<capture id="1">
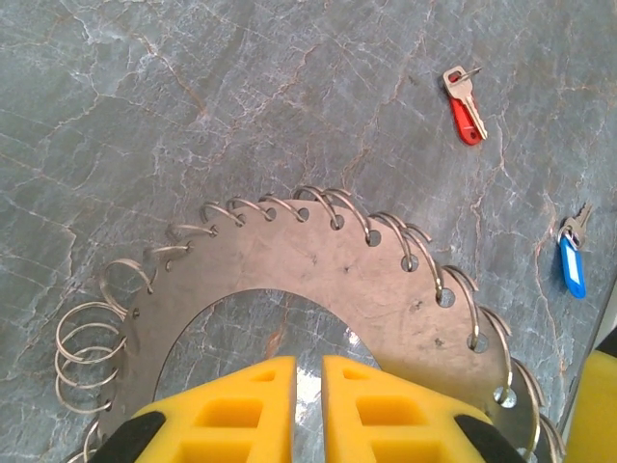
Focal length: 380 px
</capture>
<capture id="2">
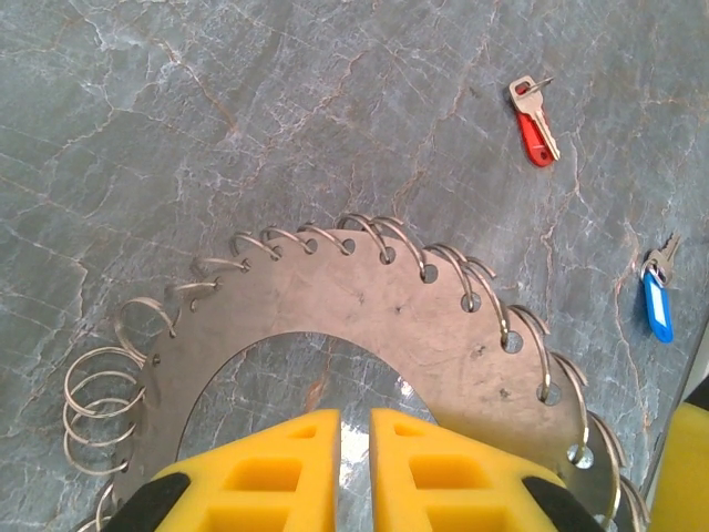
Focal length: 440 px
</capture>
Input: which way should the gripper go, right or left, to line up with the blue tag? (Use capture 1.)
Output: right
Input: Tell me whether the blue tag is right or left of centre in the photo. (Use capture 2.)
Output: right
